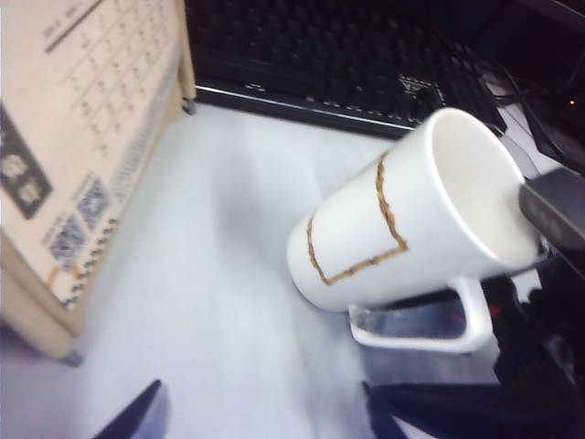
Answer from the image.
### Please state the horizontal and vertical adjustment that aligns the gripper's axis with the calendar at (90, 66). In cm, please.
Move the gripper 7.3 cm left and 5.3 cm up.

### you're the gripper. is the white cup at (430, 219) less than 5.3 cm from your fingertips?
No

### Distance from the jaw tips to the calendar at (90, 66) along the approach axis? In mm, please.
105 mm along the approach axis.

